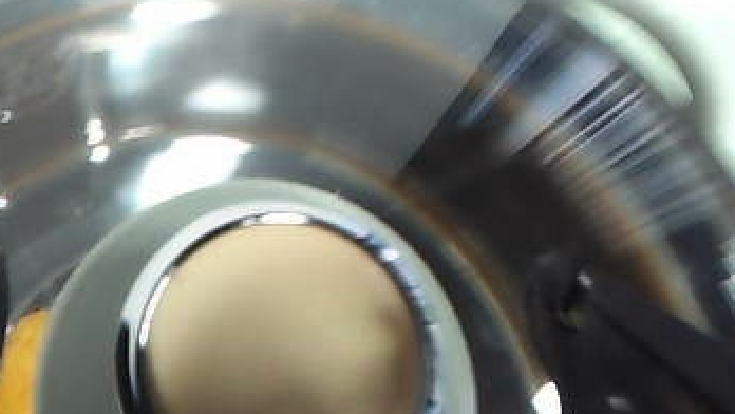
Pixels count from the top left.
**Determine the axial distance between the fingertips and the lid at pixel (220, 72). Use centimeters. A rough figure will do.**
Around 12 centimeters to go.

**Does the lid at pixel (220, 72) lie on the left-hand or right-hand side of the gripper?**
Confirmed: left.

